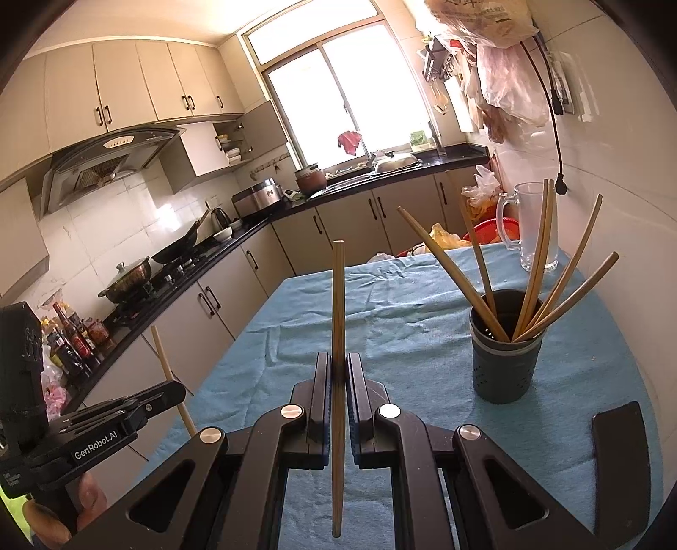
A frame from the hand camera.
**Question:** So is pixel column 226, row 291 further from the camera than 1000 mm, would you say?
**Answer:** yes

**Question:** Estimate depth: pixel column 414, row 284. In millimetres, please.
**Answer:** 486 mm

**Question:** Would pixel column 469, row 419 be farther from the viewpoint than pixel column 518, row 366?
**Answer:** yes

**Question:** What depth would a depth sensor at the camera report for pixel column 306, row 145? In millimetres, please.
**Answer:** 1932 mm

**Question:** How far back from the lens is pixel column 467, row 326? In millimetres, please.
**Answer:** 341 mm

